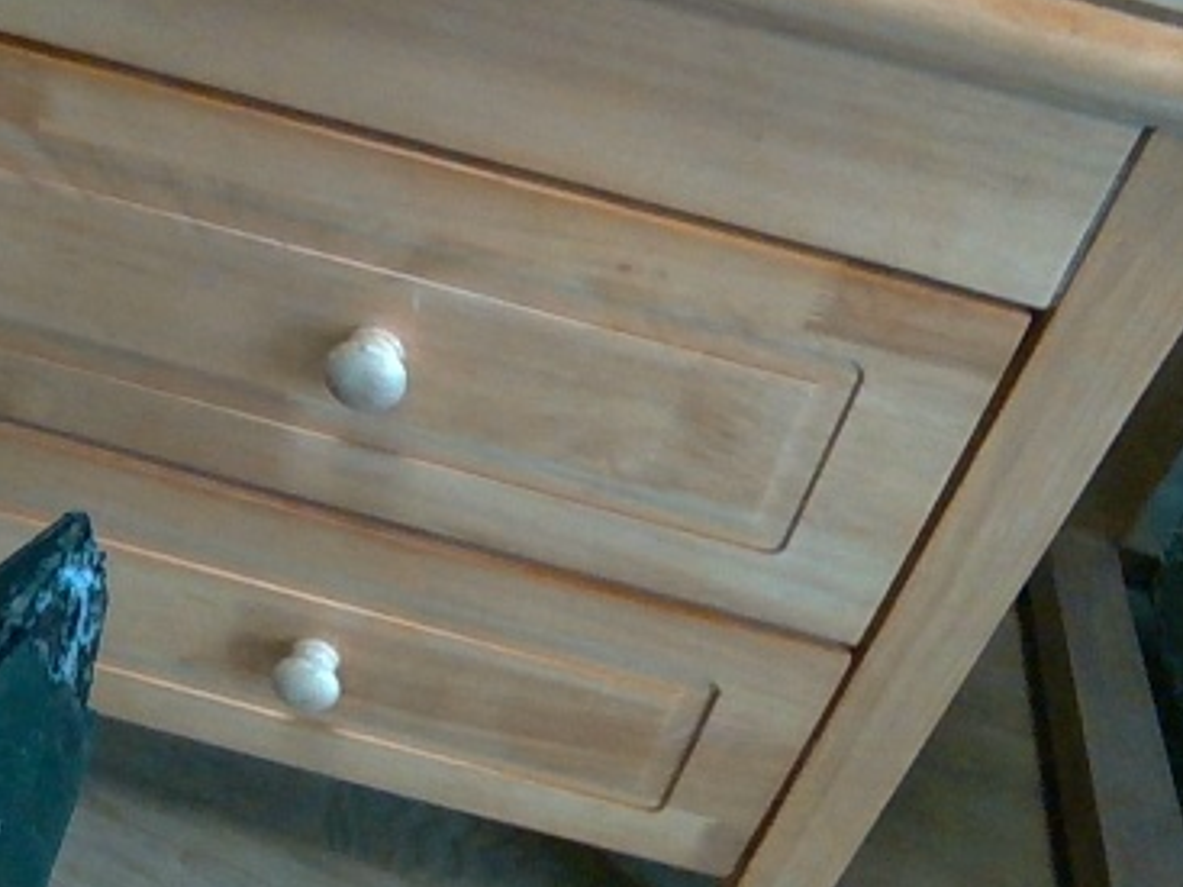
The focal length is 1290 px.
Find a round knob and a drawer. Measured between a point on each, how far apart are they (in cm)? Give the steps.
Round knob: at (362, 372), depth ≈ 39.1 cm
Drawer: at (527, 695), depth ≈ 48.5 cm
Gap across the image ≈ 14.0 cm
Depth gap = 48.5 - 39.1 = 9.4 cm
Straight-line distance = sqrt(gap across the image^2 + depth gap^2) = sqrt(14.0^2 + 9.4^2) = 16.9 cm
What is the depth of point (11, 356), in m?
0.433
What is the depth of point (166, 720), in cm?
52.9
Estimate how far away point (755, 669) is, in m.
0.459
